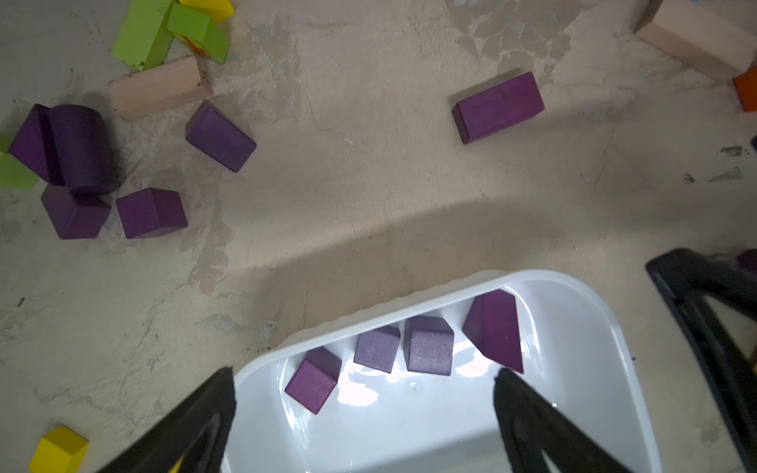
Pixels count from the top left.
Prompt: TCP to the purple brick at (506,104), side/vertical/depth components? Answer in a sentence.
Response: Reaching the purple brick at (506,104) means the fingers travel 10.4 centimetres right, 7.7 centimetres up and 15.2 centimetres forward.

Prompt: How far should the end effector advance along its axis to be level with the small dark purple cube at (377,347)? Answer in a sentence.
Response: The fingertips would draw even with the small dark purple cube at (377,347) after a forward move of 7.9 centimetres.

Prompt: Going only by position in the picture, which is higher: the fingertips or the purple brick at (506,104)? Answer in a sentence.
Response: The purple brick at (506,104) is higher in the picture.

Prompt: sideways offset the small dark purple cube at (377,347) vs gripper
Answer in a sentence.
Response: Lining my fingers up with the small dark purple cube at (377,347) takes a sideways move of 0.8 centimetres right.

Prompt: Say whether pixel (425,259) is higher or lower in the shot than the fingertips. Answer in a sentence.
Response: In the shot, pixel (425,259) appears higher than the fingertips.

